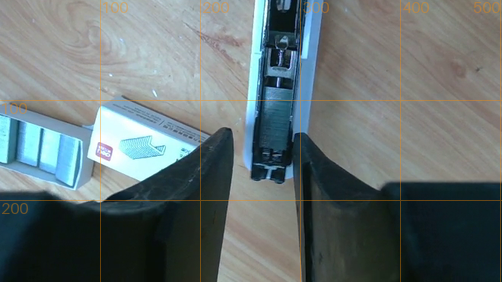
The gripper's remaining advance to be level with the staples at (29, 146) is 0.3 inches.
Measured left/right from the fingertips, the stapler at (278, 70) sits 0.3 inches to the right.
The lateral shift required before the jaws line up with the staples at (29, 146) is 5.0 inches to the left.
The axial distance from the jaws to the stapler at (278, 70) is 0.3 inches.
